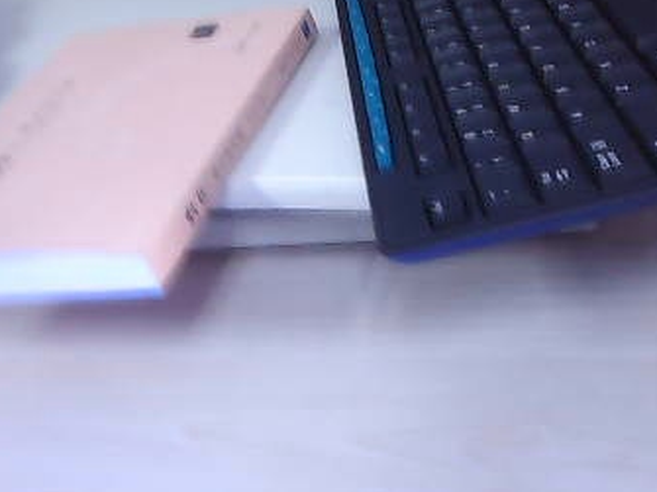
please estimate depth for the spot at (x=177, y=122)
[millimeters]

417

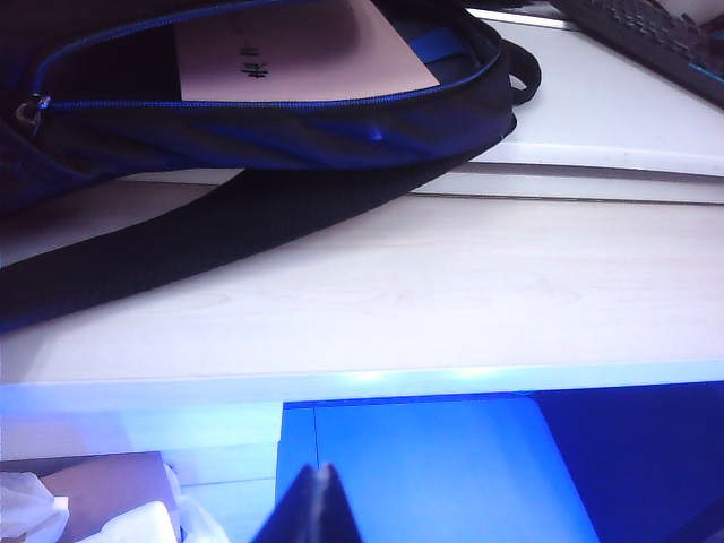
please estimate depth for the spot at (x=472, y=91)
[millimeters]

300

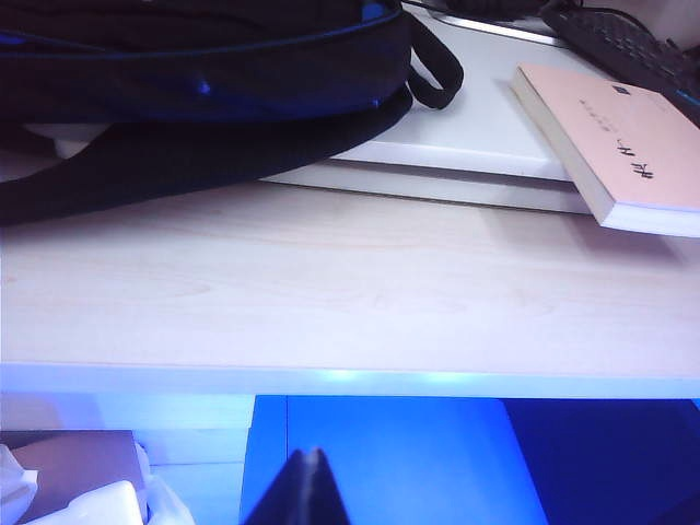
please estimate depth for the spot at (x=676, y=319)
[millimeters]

369

